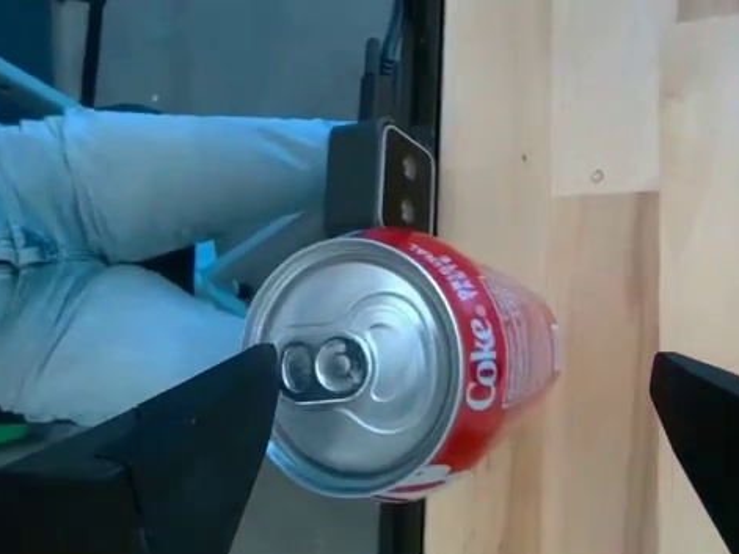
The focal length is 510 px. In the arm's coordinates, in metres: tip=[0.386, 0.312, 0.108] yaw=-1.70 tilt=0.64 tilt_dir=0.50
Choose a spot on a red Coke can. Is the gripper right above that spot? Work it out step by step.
Red Coke can: pixel (388, 377)
Spot straight below the gripper: (477, 369)
Gap right in the image ≈ -0.017 m
Gap up in the image ≈ -0.001 m
Image right, in the arm's axes = (cos(yaw), sin(yaw)) = (cos(-1.70), sin(-1.70)) = (-0.129, -0.992)
Image up, in the arm's axes = (-sin(yaw), cos(yaw)) = (0.992, -0.129)
Move = gap right * image right + gap up * image up = -0.017 * (-0.129, -0.992) + (-0.001) * (0.992, -0.129) = (0.001, 0.017) m
Goal = tip + move = (0.386, 0.312) + (0.001, 0.017) = (0.387, 0.329) m
Distance to move = sqrt(0.001^2 + 0.017^2) = 0.017 m
Lined up (within 0.02 m)? 0.017 < 0.02, so yes
